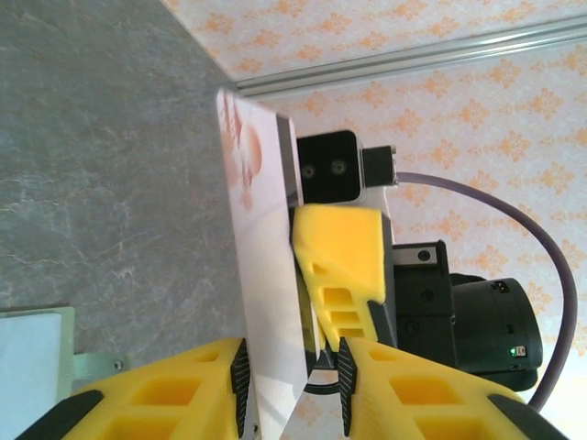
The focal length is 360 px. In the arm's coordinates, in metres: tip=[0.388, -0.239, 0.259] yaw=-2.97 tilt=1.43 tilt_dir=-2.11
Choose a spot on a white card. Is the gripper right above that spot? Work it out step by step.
White card: at (261, 230)
Going straight down, the gripper lands at: (275, 354)
Gap right in the picture ≈ -0.014 m
Gap up in the picture ≈ 0.030 m
Picture right, in the arm's axes = (cos(yaw), sin(yaw)) = (cos(-2.97), sin(-2.97)) = (-0.985, -0.171)
Picture up, in the arm's axes = (-sin(yaw), cos(yaw)) = (0.171, -0.985)
Move = gap right × picture right + gap up × picture up = -0.014 × (-0.985, -0.171) + 0.030 × (0.171, -0.985) = (0.019, -0.027) m
New position = tip + move = (0.388, -0.239) + (0.019, -0.027) = (0.407, -0.266) m
Length of the move = √(0.019² + (-0.027)²) = 0.033 m
Lined up (within 0.02 m)? 0.033 ≥ 0.02, so no
